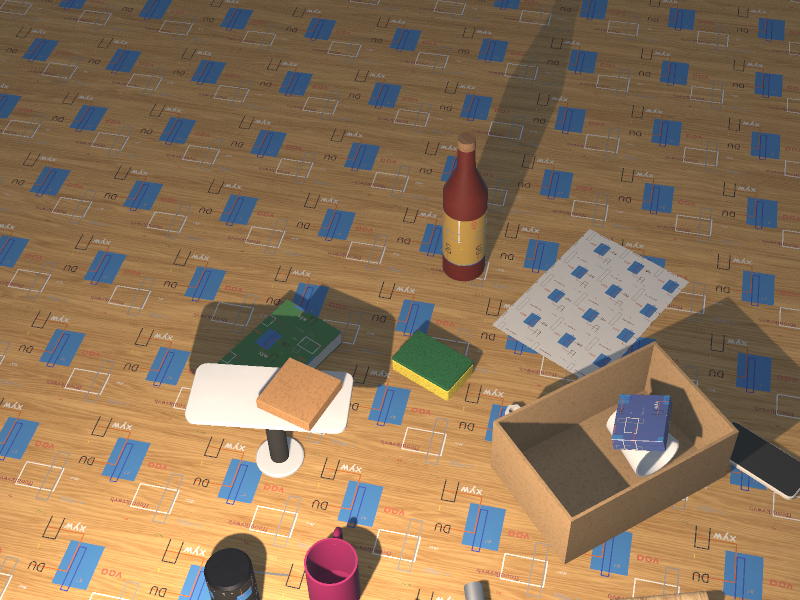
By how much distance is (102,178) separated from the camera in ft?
7.740

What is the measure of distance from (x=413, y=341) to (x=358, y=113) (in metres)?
0.636

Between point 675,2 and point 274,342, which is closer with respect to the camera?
point 274,342

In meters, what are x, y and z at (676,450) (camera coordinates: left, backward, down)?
(-0.425, -1.873, 0.231)

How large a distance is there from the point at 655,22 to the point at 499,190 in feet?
2.088

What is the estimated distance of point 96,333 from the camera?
210.0cm

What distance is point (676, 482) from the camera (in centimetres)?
180.0

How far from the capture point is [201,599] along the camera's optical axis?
69.43 inches

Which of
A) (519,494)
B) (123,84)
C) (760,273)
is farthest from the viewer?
(123,84)

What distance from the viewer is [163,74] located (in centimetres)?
256.8

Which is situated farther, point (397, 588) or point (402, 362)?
point (402, 362)

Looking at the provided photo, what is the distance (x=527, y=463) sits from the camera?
1.764 metres

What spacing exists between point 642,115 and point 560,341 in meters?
0.622

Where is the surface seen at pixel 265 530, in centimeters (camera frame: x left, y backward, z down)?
(20.3, -183.7, 34.7)

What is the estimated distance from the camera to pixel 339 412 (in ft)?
5.832

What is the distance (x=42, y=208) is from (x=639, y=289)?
1.120 m

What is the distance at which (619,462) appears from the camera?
1.900 metres
